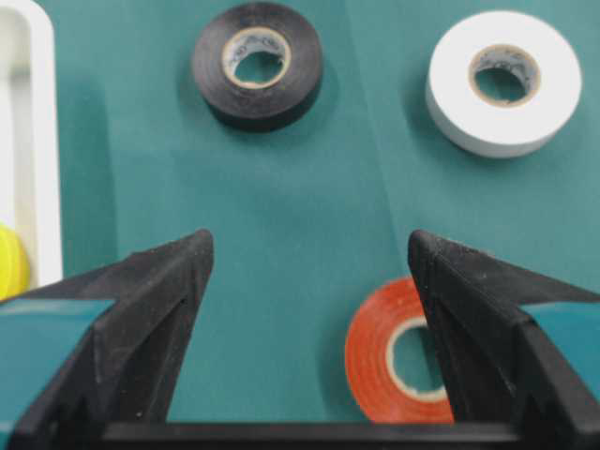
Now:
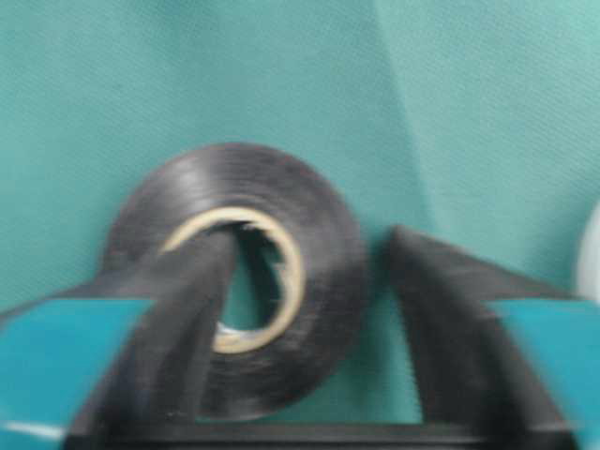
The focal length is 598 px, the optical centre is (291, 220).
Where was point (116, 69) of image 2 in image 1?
out of view
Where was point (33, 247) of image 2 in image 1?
[150, 70]
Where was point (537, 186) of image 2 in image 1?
[395, 58]
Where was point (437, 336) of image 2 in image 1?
on the gripper
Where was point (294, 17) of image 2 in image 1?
out of view
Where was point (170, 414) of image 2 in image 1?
on the gripper
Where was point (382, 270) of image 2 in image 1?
on the gripper
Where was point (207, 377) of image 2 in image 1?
on the gripper
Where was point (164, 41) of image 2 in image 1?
out of view
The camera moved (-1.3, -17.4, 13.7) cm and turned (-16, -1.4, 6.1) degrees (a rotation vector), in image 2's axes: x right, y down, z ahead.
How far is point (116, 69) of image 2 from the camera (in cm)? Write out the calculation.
Match in image 1: out of view, so can't triangulate
Depth ~ 16.5 cm
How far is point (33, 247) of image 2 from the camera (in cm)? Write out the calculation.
Match in image 1: (150, 70)
Lens distortion: small
Without the rotation = (150, 70) rotated by (16, 1.4, -6.1) degrees = (124, -106)
Shift in y = -106 - 247 = -353 px
Pixels from centre = -106 - 220 = -326 px
Depth = (focal length * move down - pixels from centre * move ahead) / shift = (598 * (-17.4) - (-326) * 13.7) / (-353) = (-10405.2 - (-4466.2)) / (-353) = -5939 / (-353) = 16.8 cm
